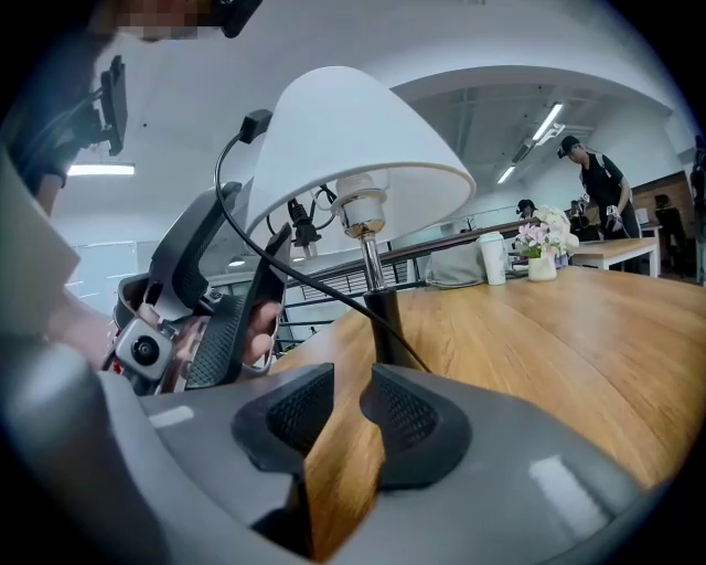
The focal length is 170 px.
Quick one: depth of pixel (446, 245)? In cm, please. The depth is 80.0 centimeters.
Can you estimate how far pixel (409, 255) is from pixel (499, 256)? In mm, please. It's about 465 millimeters.
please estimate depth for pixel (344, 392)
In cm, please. Its depth is about 20.3 centimeters.
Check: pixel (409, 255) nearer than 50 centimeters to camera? No.
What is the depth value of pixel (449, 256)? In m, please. Close to 0.641 meters.
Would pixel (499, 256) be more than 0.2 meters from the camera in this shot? Yes.
